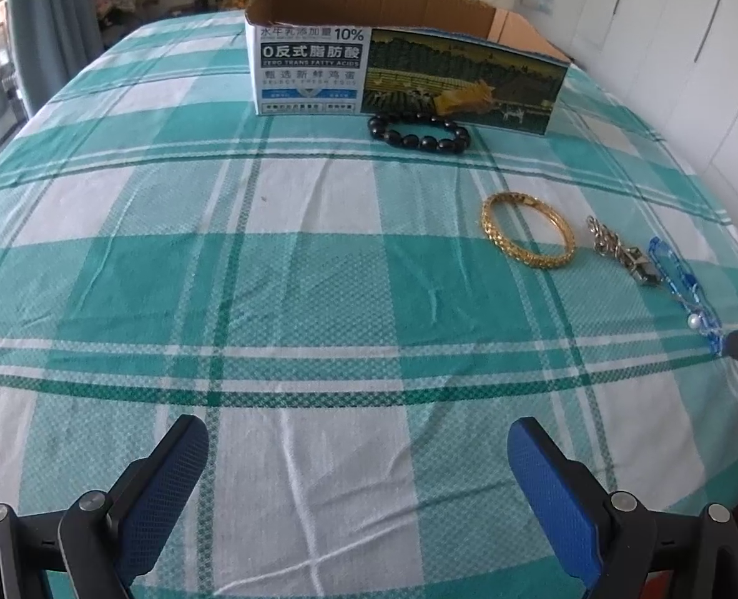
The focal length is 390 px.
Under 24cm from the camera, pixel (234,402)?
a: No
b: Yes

b

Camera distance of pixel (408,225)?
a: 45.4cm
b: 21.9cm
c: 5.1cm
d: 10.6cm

b

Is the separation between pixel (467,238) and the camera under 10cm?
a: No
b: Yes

a

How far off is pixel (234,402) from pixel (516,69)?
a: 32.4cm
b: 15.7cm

a

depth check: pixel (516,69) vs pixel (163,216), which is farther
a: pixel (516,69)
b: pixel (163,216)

a

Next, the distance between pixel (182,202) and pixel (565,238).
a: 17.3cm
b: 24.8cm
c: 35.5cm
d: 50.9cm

b

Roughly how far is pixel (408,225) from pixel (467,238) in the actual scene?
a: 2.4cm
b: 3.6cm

b

